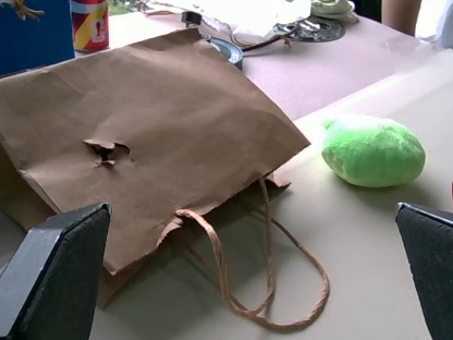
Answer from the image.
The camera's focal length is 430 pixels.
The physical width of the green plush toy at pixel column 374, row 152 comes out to 83 mm.
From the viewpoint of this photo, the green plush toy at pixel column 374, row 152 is 347 mm away.
